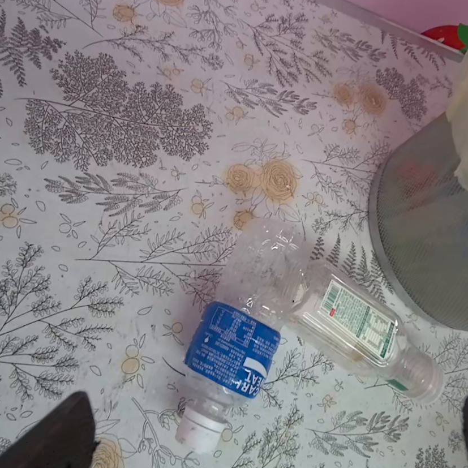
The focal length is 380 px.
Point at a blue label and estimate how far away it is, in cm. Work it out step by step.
Pixel: (231, 350)
Edge pixels: (196, 331), (269, 365)
Apparent span = √((269 - 196)² + (365 - 331)²) = 81 px
True span ≈ 5.8 cm
Distance = focal length × true span / apparent span = 380 × 5.8 / 81 = 27.2 cm
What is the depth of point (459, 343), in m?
0.43
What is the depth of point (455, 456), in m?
0.39
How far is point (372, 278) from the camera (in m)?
0.40
